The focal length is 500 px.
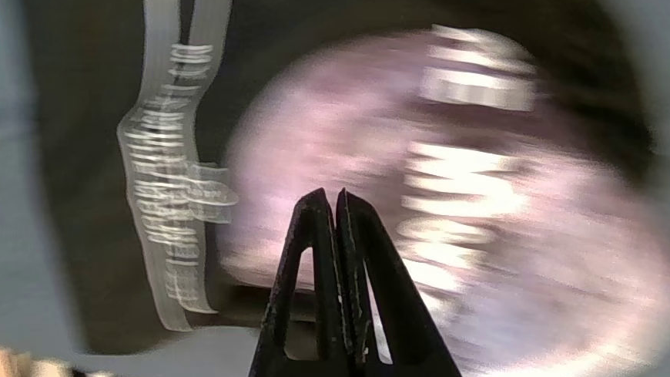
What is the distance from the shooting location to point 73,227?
25.1 cm

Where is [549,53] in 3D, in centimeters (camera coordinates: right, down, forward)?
(8.4, -5.3, 20.7)

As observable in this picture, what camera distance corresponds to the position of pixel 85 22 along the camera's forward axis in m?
0.226

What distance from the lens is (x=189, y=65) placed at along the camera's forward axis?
211mm

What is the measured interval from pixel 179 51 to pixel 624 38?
0.617 ft

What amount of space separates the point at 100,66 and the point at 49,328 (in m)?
0.200

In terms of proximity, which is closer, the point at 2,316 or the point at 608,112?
the point at 608,112

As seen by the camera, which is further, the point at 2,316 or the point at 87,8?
the point at 2,316

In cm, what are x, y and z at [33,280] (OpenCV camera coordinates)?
(-19.6, 5.9, 30.3)

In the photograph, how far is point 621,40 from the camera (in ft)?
0.725

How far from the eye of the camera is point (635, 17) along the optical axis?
21.8cm

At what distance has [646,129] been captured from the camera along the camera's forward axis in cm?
23.4

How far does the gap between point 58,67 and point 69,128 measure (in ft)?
0.101

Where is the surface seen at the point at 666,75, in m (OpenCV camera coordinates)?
(0.140, -0.047, 0.225)

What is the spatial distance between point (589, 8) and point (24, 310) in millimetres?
368

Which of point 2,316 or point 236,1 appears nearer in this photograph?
point 236,1

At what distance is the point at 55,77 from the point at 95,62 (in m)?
0.024

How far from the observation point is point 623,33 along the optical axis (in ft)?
0.722

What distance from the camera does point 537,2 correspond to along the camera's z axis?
0.206m

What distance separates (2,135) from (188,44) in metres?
0.133

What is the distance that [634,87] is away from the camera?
22.7cm
